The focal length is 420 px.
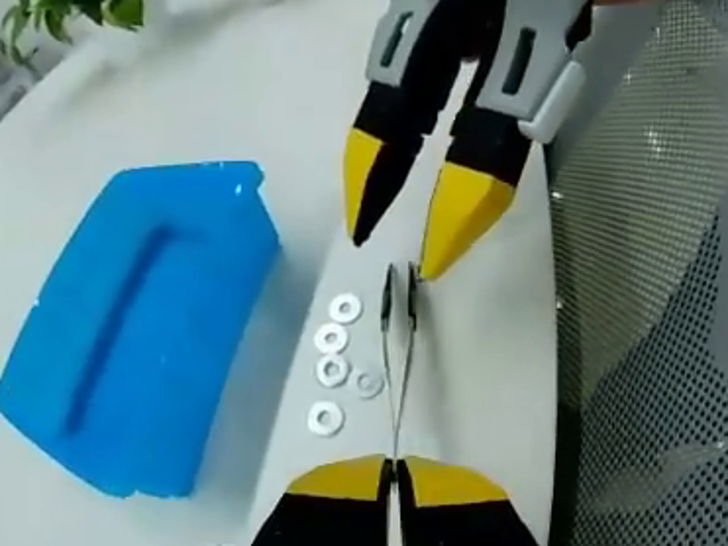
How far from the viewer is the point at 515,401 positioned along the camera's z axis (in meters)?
0.161

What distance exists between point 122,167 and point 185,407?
0.282 meters

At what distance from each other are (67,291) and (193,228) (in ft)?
0.302

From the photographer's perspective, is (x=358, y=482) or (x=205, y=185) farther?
(x=205, y=185)

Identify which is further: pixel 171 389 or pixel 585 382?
pixel 585 382

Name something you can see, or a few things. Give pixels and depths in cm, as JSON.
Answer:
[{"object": "blue container", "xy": [132, 321], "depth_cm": 22.2}]

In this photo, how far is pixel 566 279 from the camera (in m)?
0.213

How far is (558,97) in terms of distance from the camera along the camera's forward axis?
119 mm

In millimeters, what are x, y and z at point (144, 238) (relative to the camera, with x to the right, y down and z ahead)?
(-147, -21, 247)

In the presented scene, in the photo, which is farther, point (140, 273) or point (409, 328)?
point (140, 273)

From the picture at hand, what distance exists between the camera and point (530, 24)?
0.115m

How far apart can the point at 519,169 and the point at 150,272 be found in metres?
0.224

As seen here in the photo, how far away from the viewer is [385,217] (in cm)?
23.3

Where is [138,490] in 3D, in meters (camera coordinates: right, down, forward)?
(-0.092, 0.087, 0.132)

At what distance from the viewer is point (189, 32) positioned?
1.839 feet

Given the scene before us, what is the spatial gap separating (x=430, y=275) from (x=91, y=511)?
0.216m

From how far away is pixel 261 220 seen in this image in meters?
0.212

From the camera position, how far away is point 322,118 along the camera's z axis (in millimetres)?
307
